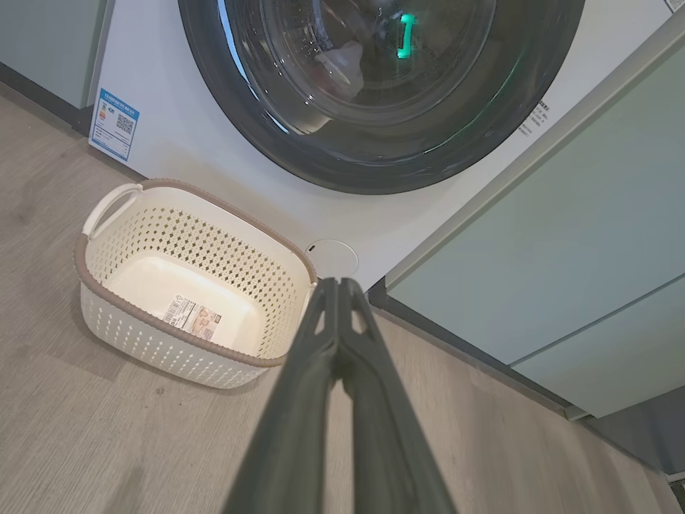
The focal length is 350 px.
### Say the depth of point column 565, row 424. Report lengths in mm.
1058 mm.

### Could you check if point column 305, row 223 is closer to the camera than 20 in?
No.

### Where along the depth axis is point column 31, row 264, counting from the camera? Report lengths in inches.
19.2 in.

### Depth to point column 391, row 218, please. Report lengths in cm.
62.9 cm.

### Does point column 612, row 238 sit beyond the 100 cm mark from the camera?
No.

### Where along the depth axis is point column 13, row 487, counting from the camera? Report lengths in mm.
348 mm.

